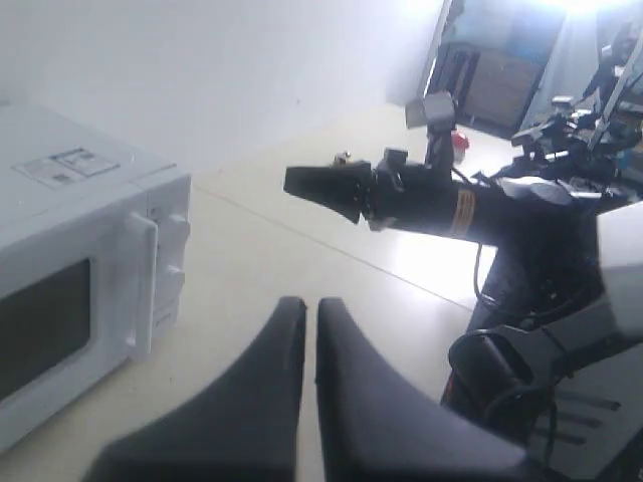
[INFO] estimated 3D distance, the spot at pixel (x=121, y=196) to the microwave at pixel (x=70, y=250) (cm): 7.2
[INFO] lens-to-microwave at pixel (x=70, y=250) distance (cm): 47.8
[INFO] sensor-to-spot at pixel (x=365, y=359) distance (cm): 8.7
